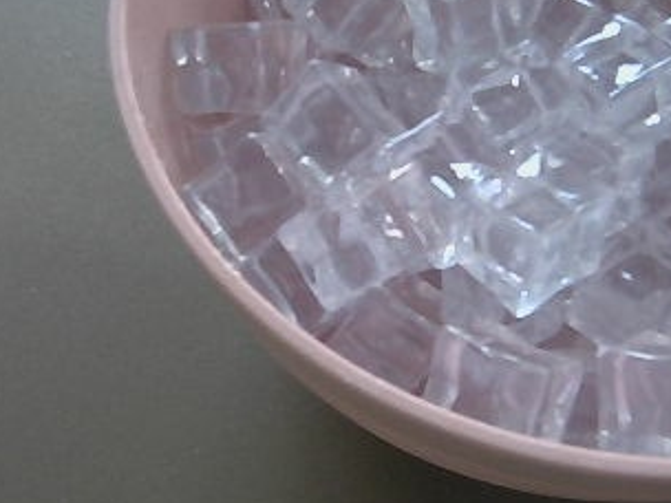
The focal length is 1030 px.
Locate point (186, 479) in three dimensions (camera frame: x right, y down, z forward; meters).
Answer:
(-0.037, 0.057, 0.258)

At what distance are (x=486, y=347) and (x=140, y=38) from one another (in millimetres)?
94

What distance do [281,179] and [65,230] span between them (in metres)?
0.087

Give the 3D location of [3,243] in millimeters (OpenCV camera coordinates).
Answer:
(-91, -2, 283)

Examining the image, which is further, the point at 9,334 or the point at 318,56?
the point at 9,334

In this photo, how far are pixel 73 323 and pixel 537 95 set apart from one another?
0.134 m

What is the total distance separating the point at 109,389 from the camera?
0.875ft

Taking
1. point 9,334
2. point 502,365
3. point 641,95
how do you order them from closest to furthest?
point 502,365, point 641,95, point 9,334

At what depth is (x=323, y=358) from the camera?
0.548 ft

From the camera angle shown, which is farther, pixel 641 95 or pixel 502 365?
pixel 641 95

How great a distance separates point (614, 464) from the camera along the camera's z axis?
161 mm

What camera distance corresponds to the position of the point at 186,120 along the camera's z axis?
226 mm

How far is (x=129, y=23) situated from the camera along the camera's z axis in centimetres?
20.0

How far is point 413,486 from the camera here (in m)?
0.261

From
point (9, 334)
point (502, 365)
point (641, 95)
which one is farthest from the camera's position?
point (9, 334)

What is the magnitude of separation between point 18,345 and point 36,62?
0.296 feet

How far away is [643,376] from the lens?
212 millimetres

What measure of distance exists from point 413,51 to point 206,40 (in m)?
0.054

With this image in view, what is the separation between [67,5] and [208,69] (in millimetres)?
115

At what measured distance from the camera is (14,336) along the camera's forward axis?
0.272 meters

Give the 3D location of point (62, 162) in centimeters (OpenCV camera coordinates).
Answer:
(-7.8, -2.6, 29.5)

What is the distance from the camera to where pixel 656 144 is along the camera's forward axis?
24.2cm
